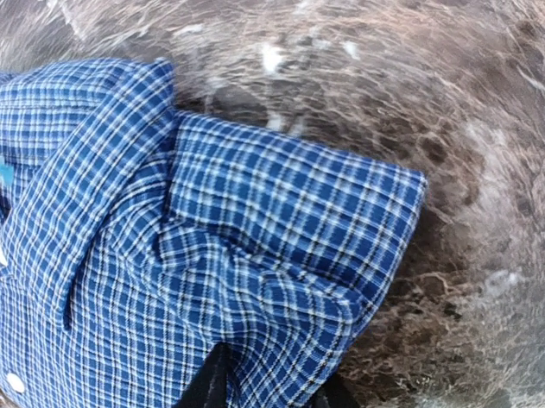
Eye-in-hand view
As seen in the photo, which lies farther from the camera: point (298, 362) or point (49, 354)?
point (49, 354)

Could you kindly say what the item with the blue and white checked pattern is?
It is a shirt.

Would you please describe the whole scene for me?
A blue and white checked shirt lies bunched and folded on a brown, marble-patterned surface. The dark tips of what appears to be a gripper are visible at the bottom edge of the photo.

For this image, determine the depth of point (288, 172). (in inches)
3.3

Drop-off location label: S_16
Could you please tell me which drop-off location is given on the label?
The drop-off location is S_16.

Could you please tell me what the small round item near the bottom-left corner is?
A white button

How far into the scene is the shirt at (256, 222), counting from the camera? (in inches)
3.4

Quick one: depth of point (471, 335)? (in inches)
3.2

